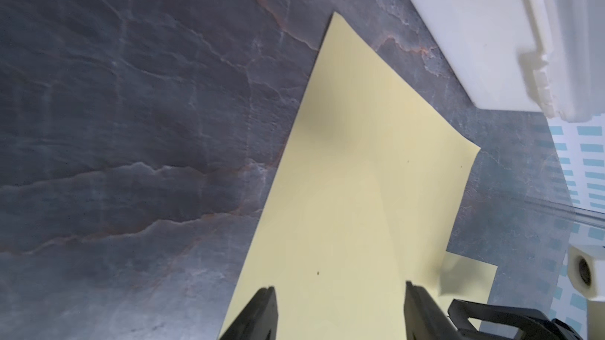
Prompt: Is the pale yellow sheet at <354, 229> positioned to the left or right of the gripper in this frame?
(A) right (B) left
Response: (A)

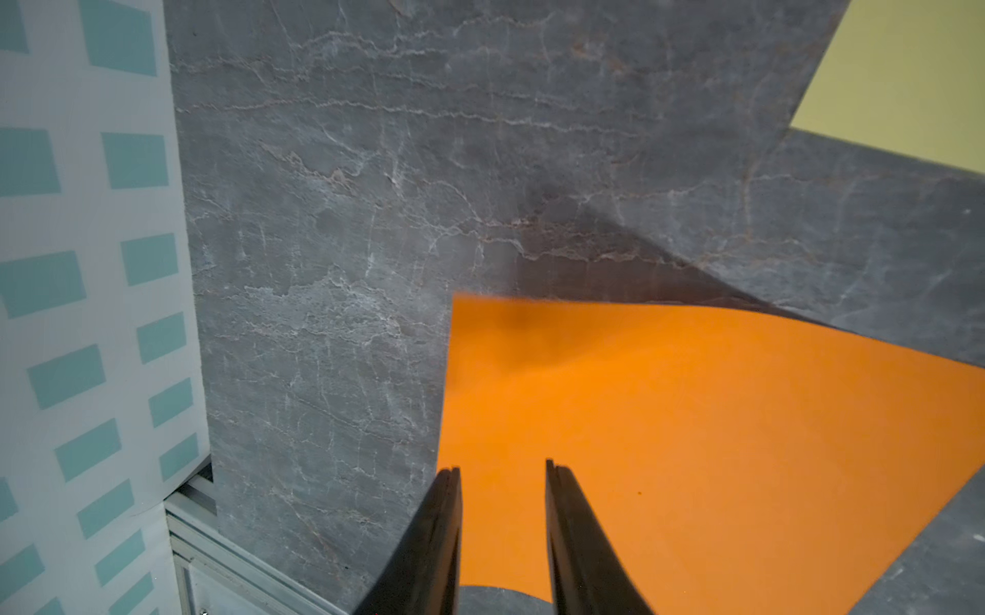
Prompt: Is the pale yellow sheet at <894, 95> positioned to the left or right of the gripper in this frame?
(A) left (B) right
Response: (B)

